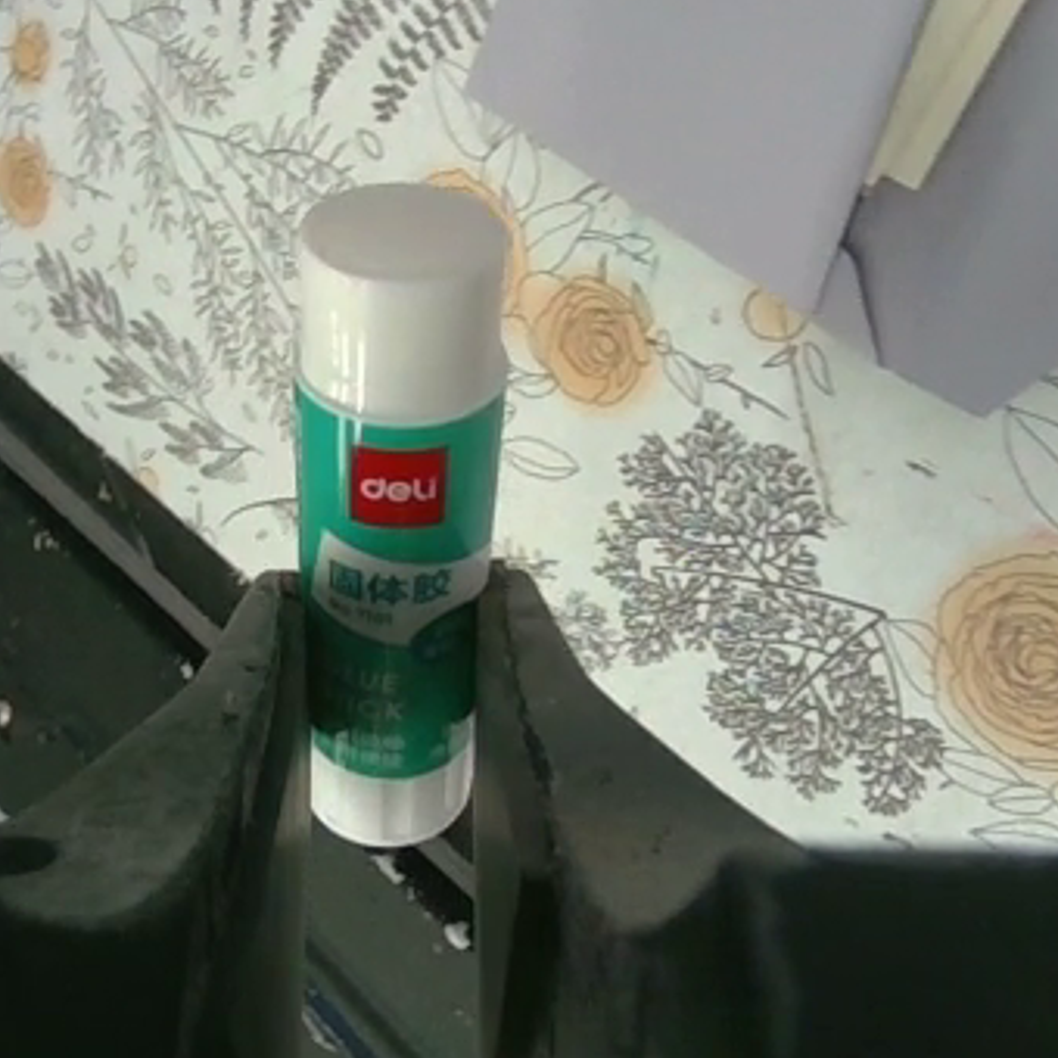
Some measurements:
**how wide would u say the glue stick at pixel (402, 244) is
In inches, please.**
roughly 0.7 inches

